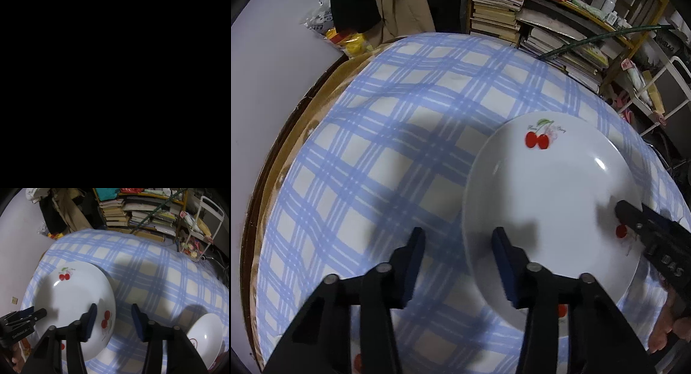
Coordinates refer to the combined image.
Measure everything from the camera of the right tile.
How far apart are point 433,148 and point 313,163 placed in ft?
0.445

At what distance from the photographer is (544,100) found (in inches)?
6.65

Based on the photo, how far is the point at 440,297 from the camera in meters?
0.118

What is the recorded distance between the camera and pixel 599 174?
15.4 cm

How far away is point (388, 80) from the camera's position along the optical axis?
180 millimetres

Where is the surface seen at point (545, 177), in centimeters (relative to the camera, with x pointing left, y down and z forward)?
(-7.3, -0.8, 14.9)

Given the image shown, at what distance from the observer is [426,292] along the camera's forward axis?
0.119 metres

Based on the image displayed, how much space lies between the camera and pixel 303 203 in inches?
5.53

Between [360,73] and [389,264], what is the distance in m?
0.244

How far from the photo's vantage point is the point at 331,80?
22.1 cm

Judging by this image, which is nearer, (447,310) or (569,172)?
(447,310)

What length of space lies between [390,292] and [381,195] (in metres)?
0.086

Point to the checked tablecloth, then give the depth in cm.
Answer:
[389,158], 14.3 cm

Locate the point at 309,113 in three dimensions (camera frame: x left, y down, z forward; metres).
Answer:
(0.260, -0.125, 0.220)

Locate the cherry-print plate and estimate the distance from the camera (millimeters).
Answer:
[552,199], 145 millimeters

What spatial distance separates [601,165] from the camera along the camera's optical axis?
0.507ft

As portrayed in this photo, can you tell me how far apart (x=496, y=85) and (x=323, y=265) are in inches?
9.51

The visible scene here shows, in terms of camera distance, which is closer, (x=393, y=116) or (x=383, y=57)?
(x=393, y=116)

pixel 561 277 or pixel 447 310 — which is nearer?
pixel 561 277
